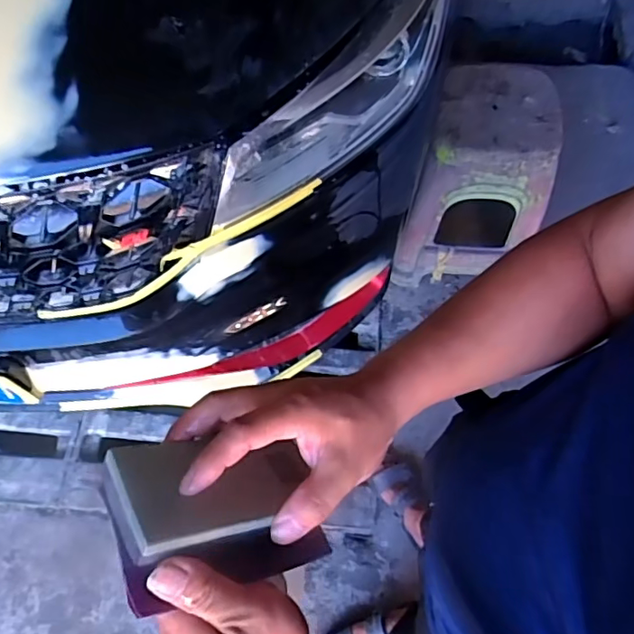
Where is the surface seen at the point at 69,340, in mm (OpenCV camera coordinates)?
(-379, 37, 830)

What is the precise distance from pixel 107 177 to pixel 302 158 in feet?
0.801

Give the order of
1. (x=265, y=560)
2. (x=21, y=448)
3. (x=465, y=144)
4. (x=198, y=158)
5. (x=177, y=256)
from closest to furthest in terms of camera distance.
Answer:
(x=265, y=560), (x=198, y=158), (x=177, y=256), (x=465, y=144), (x=21, y=448)

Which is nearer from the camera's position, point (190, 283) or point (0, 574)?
point (190, 283)

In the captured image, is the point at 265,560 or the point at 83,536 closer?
the point at 265,560

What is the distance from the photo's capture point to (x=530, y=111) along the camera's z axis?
4.069 ft

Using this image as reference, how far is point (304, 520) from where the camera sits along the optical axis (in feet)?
1.038

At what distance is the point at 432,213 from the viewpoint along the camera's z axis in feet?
4.455

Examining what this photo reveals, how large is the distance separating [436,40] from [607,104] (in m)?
1.551

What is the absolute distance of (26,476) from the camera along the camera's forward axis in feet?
4.293

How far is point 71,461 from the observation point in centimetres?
134.1

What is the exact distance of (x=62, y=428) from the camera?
138.1cm

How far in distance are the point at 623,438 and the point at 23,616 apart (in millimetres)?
1373

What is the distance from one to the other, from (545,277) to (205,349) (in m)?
0.626

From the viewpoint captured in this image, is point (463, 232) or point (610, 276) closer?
point (610, 276)

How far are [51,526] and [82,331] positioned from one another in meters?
0.719

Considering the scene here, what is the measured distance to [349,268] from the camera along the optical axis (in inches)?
35.55

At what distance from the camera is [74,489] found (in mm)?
1319

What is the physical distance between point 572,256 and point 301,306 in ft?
1.887

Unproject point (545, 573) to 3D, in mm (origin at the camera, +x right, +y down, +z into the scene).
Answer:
(133, 149, 316)

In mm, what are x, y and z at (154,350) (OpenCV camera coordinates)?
(-264, 55, 885)

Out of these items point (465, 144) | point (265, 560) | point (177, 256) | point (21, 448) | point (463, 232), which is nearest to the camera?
point (265, 560)

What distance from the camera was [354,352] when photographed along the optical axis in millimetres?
1544
